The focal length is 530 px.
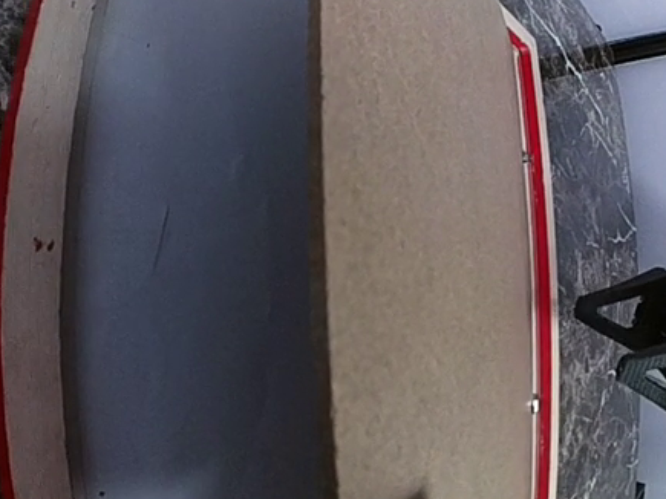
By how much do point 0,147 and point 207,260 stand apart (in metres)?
0.07

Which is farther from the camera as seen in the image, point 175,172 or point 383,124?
point 175,172

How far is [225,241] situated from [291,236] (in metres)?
0.03

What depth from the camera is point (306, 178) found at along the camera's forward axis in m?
0.20

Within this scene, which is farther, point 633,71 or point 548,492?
point 633,71

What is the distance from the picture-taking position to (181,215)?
0.16 m

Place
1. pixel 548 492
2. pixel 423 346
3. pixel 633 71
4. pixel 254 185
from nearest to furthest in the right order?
pixel 423 346 → pixel 254 185 → pixel 548 492 → pixel 633 71

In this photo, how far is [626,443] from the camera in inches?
22.95

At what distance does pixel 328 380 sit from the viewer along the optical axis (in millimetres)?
63

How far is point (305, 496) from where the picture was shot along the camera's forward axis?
0.612 ft

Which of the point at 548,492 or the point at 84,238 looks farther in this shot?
the point at 548,492

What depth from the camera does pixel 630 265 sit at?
62.4 cm

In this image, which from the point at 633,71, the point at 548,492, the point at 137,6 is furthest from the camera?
the point at 633,71

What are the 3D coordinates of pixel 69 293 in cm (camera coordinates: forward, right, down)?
(13.3, -7.3, 1.2)

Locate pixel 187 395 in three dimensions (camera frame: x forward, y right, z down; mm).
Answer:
(157, -46, 45)

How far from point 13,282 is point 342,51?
0.10m

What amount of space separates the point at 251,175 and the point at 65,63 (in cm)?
7.6

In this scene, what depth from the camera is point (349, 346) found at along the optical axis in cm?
6.8

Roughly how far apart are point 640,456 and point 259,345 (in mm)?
788

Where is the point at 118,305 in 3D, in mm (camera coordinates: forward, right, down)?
(144, -62, 16)

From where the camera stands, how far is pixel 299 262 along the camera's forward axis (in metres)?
0.20

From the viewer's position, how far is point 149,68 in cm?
15.6

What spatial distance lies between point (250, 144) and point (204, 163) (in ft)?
0.07
